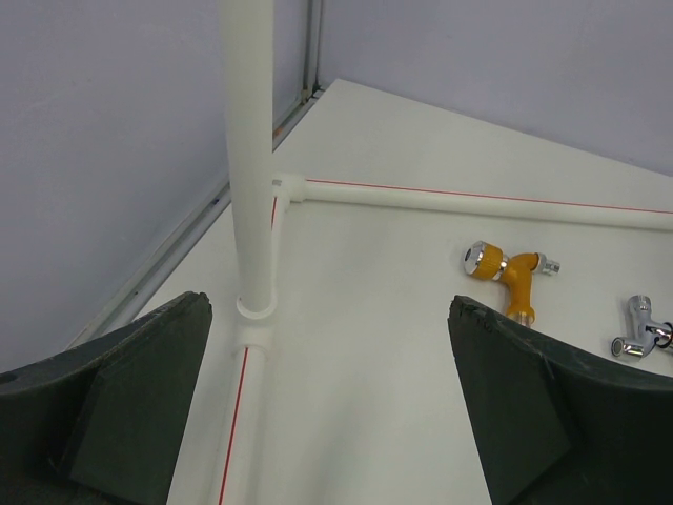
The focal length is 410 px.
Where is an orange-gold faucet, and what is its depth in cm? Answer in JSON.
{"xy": [487, 263], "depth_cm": 42.8}
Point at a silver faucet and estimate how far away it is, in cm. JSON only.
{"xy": [650, 334], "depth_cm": 40.4}
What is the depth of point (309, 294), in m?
0.413
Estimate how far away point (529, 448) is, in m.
0.089
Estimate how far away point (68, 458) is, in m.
0.071
